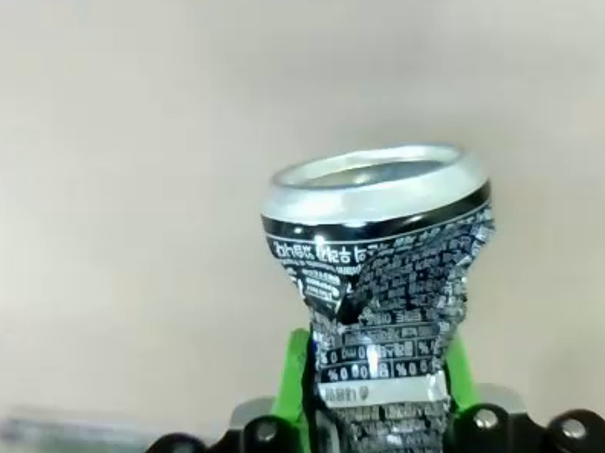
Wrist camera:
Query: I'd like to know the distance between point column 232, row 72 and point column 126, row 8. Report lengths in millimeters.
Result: 81 mm
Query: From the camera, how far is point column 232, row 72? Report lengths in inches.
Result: 11.5 in
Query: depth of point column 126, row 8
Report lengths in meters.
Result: 0.300 m
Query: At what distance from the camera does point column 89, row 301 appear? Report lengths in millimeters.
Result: 334 mm
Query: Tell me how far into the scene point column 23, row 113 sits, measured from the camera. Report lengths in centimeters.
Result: 32.5 cm
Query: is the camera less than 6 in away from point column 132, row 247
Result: No
